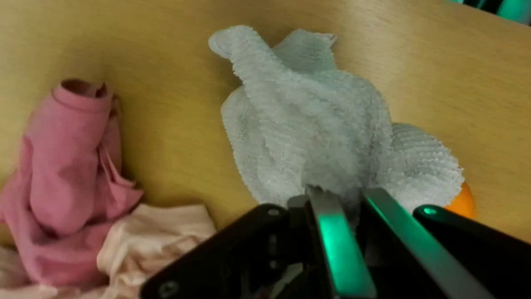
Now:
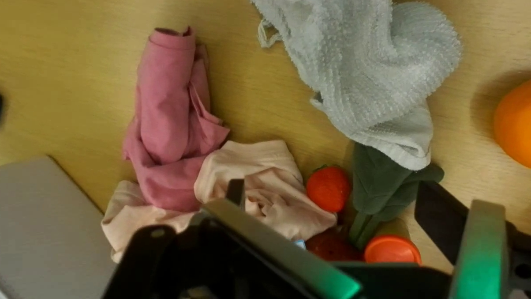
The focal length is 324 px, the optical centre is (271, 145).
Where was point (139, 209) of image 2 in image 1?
[20, 292]
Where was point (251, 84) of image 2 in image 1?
[171, 144]
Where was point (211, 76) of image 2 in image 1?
[124, 131]
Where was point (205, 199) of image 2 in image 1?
[111, 272]
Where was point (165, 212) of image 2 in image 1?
[56, 290]
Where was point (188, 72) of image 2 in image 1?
[100, 134]
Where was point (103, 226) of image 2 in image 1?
out of view
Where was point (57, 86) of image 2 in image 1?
out of view
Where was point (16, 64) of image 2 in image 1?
out of view
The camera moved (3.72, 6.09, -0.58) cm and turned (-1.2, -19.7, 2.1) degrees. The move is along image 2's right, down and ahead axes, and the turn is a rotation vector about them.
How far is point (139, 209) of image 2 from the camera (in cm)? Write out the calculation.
Same point in image 1: (20, 292)
Lens distortion: small
Corrected for the turn = (20, 292) rotated by (1.2, 19.7, -2.1) degrees = (171, 266)
Shift in y = 266 - 209 = 57 px
Pixels from centre = 266 - 145 = 121 px
Depth = (focal length * move down - pixels from centre * move ahead) / shift = (324 * 6.09 - 121 * (-0.58)) / 57 = (1973.16 - (-70.18)) / 57 = 2043.34 / 57 = 35.8 cm
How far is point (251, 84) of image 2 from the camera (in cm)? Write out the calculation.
Same point in image 1: (171, 144)
Lens distortion: small
Corrected for the turn = (171, 144) rotated by (1.2, 19.7, -2.1) degrees = (285, 139)
Shift in y = 139 - 84 = 55 px
Pixels from centre = 139 - 145 = -6 px
Depth = (focal length * move down - pixels from centre * move ahead) / shift = (324 * 6.09 - (-6) * (-0.58)) / 55 = (1973.16 - 3.48) / 55 = 1969.68 / 55 = 35.8 cm
